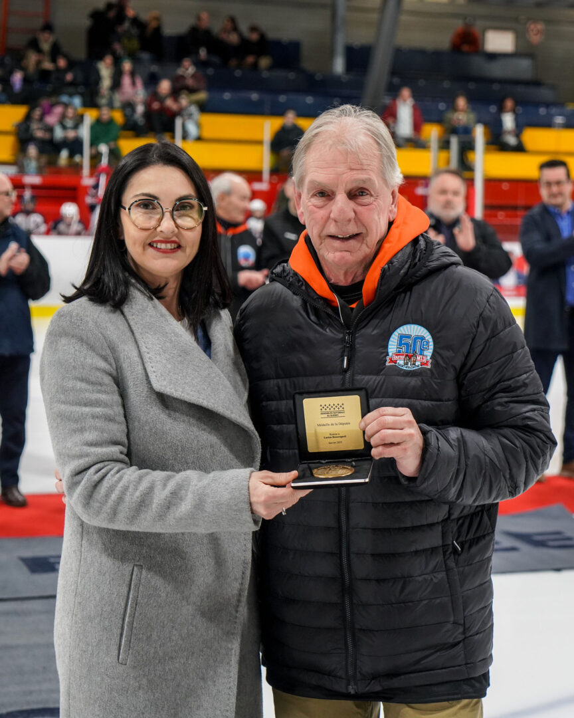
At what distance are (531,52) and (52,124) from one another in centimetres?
1279

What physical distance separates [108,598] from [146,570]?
0.24 feet

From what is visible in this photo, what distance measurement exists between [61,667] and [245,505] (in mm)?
449

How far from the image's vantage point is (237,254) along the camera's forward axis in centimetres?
497

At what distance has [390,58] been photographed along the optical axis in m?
13.5

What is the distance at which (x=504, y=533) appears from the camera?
428 centimetres

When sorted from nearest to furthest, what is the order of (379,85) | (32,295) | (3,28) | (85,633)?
1. (85,633)
2. (32,295)
3. (379,85)
4. (3,28)

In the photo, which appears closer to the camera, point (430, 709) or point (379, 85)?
point (430, 709)

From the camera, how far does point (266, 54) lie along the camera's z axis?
18.3 metres

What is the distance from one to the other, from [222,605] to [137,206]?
0.69 metres

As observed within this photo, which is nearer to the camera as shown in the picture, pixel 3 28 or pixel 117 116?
pixel 117 116

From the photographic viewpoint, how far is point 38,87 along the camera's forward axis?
15109 mm

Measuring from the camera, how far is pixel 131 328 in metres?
1.46

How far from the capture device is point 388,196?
158 centimetres

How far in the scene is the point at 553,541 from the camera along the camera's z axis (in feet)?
13.6

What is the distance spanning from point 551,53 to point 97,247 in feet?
71.5

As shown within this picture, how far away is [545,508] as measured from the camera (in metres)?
4.66

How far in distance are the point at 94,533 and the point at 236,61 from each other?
694 inches

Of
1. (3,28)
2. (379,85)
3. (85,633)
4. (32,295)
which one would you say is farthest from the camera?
(3,28)

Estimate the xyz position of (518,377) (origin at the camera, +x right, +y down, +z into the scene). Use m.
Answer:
(0.39, 0.03, 1.53)

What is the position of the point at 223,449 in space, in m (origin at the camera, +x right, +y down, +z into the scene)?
(-0.11, 0.15, 1.49)

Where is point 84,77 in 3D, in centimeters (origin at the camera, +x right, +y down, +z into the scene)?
(-367, -509, 1623)

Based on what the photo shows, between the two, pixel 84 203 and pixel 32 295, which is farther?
pixel 84 203
